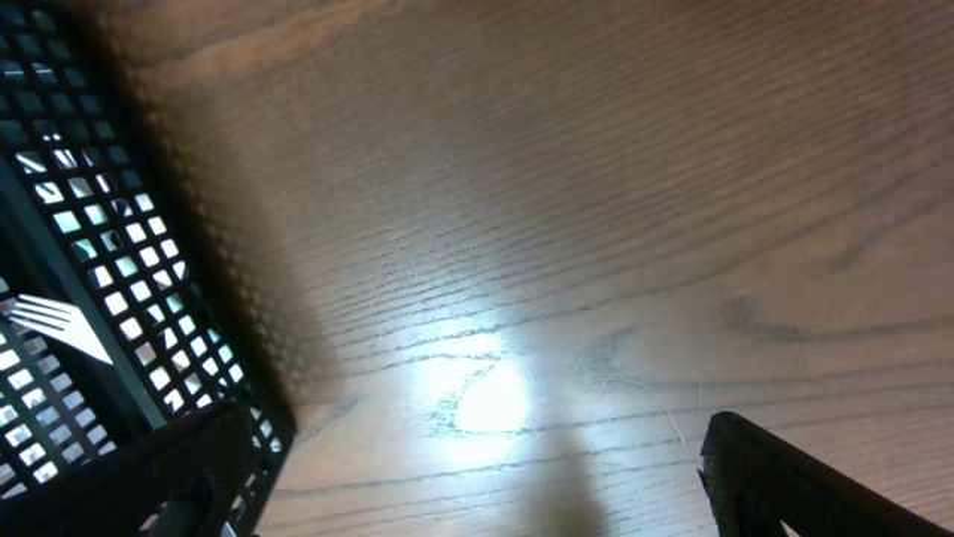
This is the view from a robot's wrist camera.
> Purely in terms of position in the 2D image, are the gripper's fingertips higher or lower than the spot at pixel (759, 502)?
In the 2D image, the gripper's fingertips appear higher than the spot at pixel (759, 502).
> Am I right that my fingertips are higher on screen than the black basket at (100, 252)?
No.
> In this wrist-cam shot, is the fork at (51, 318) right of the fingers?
No
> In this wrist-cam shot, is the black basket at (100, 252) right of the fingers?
No
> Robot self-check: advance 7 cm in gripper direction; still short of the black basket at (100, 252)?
Yes
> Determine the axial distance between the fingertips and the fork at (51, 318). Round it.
The fork at (51, 318) is 6 in ahead.
